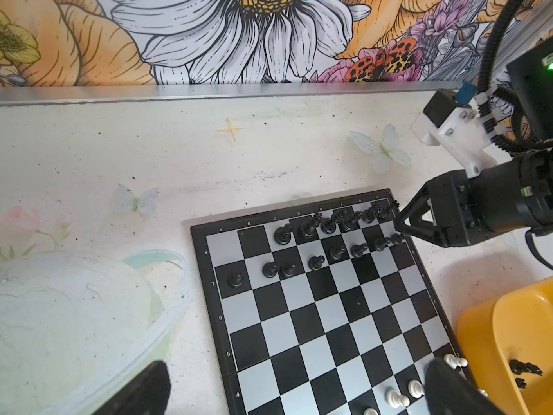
which way from the black-and-silver chessboard @ 330,335 are the jaws in the image, right or left? -> left
Would the fingertips undershoot the black-and-silver chessboard @ 330,335 if the gripper advanced 0.3 m? Return a boolean. -> false
